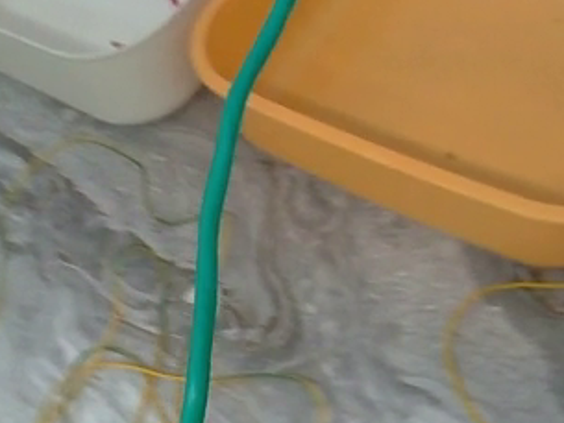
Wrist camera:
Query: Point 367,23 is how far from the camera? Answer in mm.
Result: 470 millimeters
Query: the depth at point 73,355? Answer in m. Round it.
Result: 0.38 meters
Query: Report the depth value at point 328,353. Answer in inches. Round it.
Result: 14 inches
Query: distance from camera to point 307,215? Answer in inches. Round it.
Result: 16 inches
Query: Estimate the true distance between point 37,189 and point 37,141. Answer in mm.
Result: 41 millimeters
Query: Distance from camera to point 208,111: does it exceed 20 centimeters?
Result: yep
